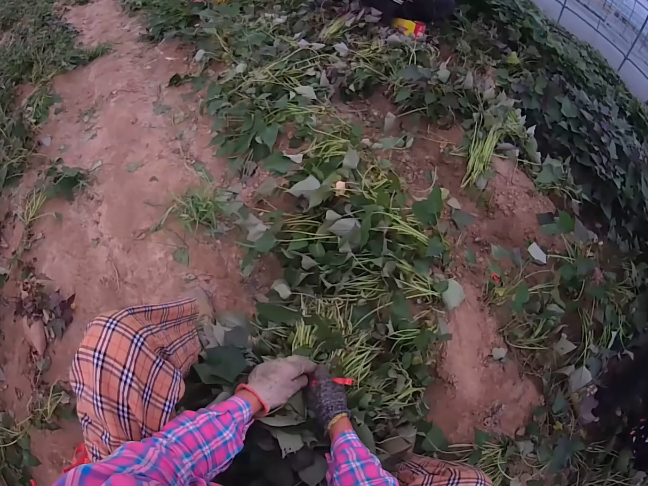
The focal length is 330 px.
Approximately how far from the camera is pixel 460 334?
0.739 metres

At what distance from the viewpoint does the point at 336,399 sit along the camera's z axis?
1.733 ft

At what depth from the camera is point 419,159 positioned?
111.7 cm

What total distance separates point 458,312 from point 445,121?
26.95 inches

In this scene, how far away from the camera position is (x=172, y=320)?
50.8cm

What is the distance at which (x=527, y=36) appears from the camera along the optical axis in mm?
1358

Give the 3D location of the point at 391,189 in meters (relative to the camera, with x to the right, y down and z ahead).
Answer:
(0.175, -0.137, 0.826)

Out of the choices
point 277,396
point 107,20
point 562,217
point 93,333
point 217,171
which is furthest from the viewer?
point 107,20

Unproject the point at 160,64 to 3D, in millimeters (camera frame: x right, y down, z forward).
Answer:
(-820, -903, 1324)

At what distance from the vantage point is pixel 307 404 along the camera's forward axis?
0.573 m

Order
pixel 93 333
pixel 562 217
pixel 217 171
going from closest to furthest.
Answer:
1. pixel 93 333
2. pixel 562 217
3. pixel 217 171

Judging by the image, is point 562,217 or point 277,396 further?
point 562,217

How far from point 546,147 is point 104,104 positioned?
75.40 inches

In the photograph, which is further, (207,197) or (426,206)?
(207,197)

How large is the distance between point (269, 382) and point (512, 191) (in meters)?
0.931

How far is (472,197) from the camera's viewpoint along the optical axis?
3.340 feet

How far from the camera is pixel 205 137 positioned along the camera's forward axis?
1116mm

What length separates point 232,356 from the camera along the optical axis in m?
0.577

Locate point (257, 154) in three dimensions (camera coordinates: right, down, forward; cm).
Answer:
(-20.8, -27.8, 99.2)

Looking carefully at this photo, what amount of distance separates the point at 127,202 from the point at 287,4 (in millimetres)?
1361

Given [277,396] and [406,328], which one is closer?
[277,396]

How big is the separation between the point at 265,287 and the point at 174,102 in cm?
90.8

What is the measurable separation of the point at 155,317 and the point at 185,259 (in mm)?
398
